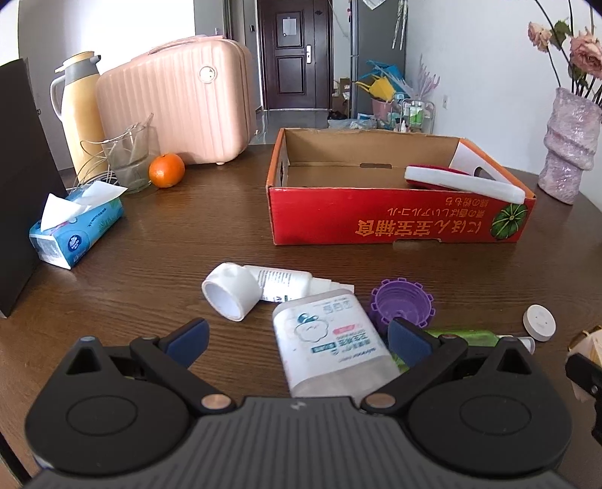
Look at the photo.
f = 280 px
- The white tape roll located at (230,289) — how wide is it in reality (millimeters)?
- 43 millimeters, roughly.
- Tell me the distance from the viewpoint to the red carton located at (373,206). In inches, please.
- That's 10.5 inches.
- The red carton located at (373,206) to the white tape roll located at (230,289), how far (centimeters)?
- Roughly 15.6 centimeters in a straight line.
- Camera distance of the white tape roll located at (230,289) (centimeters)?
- Estimated at 20.5 centimeters.
